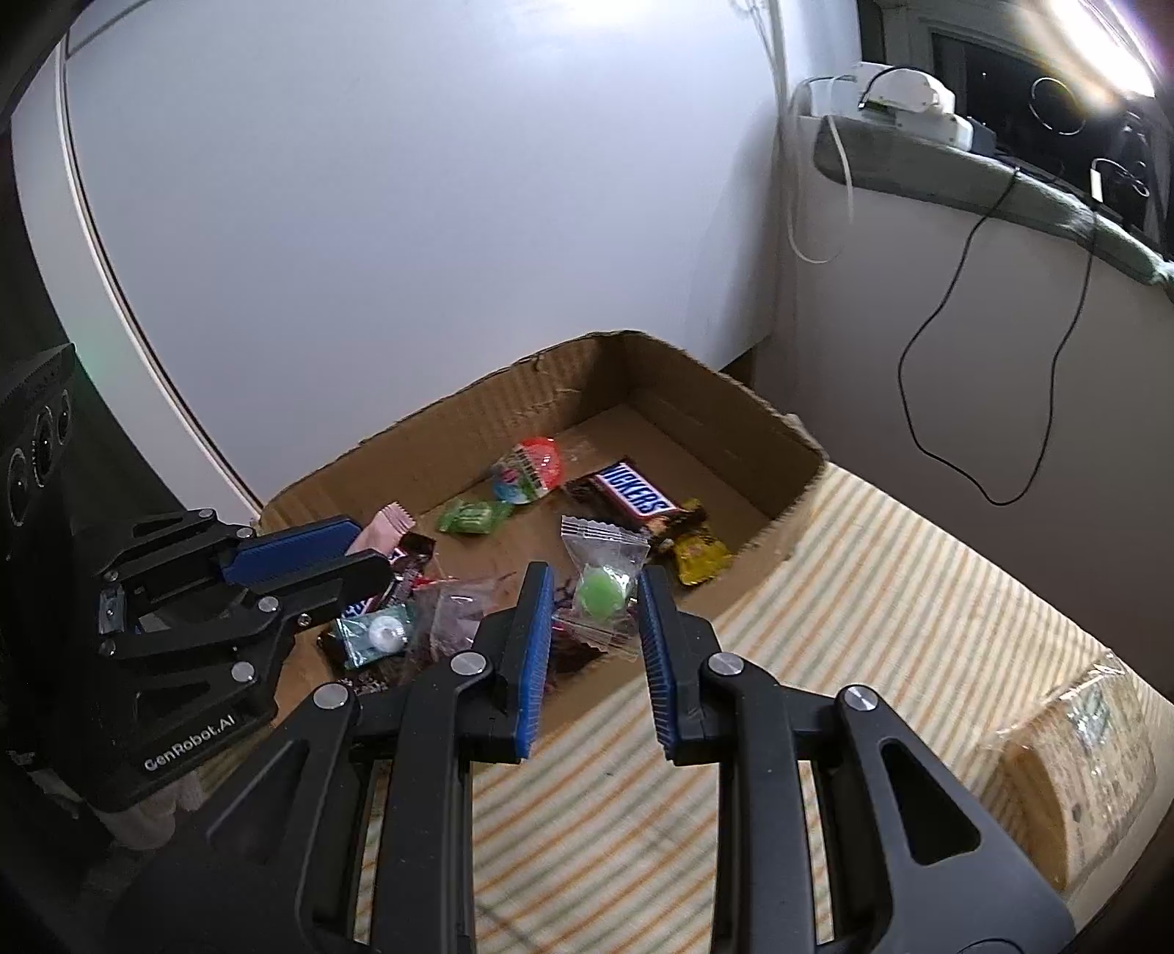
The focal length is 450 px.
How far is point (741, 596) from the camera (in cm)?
19.9
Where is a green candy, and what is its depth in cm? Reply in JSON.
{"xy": [602, 591], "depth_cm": 12.8}
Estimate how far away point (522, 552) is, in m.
0.23
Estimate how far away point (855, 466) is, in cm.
54.0
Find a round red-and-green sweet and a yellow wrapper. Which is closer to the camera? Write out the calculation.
Round red-and-green sweet: at (529, 470), depth ≈ 25.3 cm
Yellow wrapper: at (700, 553), depth ≈ 20.5 cm
Comparison: 20.5 < 25.3
Closer: yellow wrapper
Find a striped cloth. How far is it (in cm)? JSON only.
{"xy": [880, 601], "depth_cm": 18.3}
